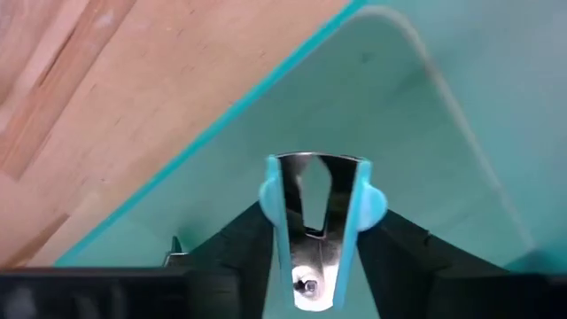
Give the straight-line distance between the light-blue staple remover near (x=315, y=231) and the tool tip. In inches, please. 1.1 inches
